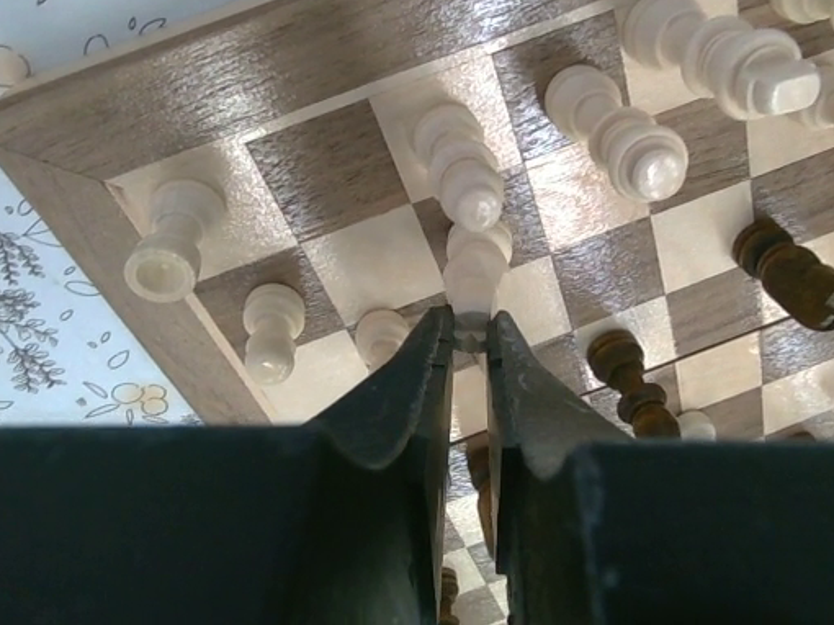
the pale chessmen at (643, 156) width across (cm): 1.3
